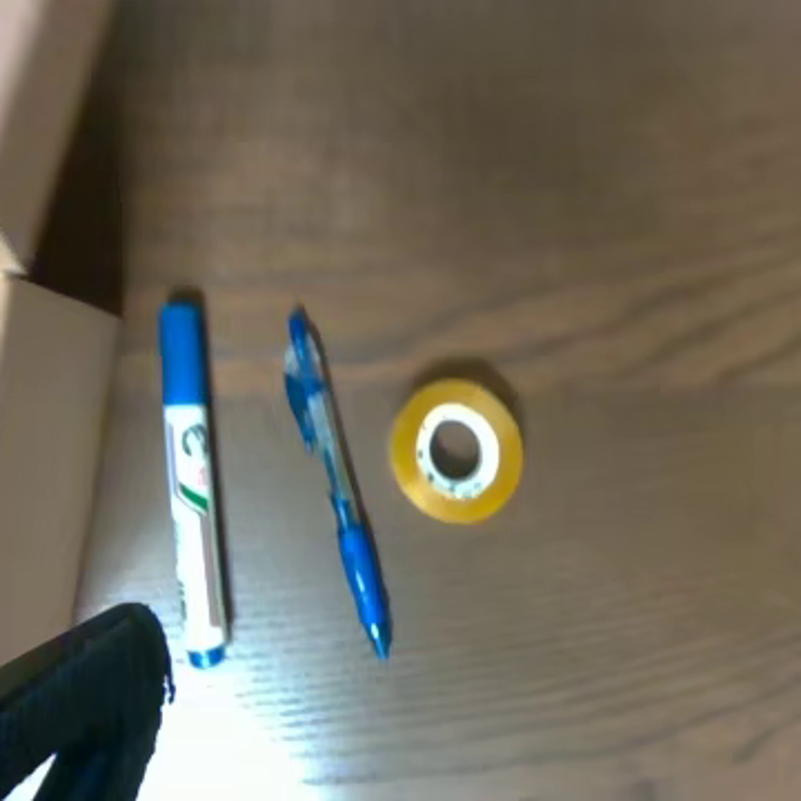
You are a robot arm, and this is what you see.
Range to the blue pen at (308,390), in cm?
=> About 28.8 cm
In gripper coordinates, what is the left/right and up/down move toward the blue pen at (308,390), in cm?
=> 8.3 cm left, 4.6 cm down
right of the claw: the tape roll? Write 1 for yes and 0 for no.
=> 0
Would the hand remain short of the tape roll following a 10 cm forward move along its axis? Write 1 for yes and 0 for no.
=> 1
